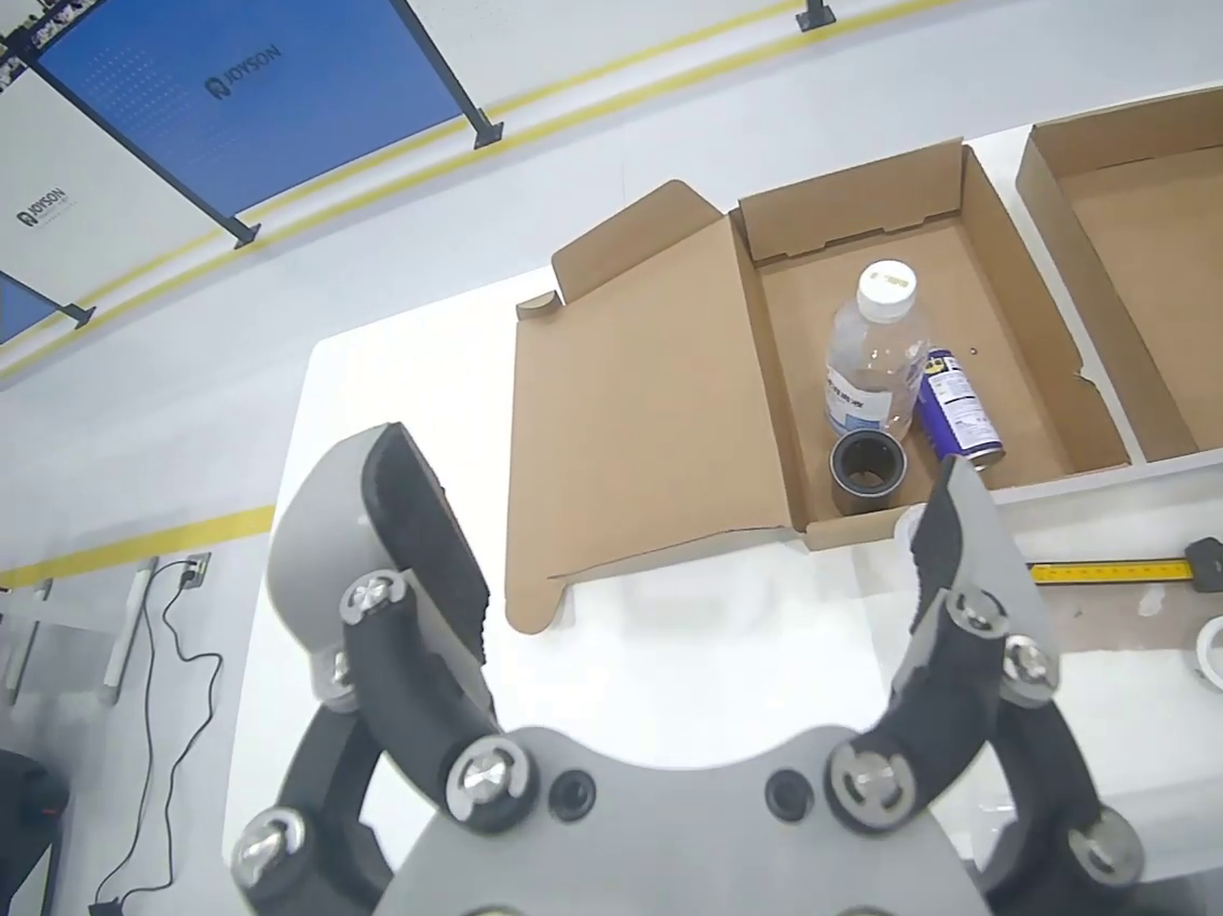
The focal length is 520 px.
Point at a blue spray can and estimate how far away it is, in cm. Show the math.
Pixel: (962, 410)
Opposite edges: (923, 426), (977, 398)
Size in the image = sqrt((977 - 923)**2 + (426 - 398)**2) = 61 px
Physical size ~ 4.3 cm
Distance = focal length * physical size / size in the image = 520 * 4.3 / 61 = 36.7 cm
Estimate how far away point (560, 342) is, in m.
0.549
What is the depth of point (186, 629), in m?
1.568
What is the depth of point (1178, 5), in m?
1.561
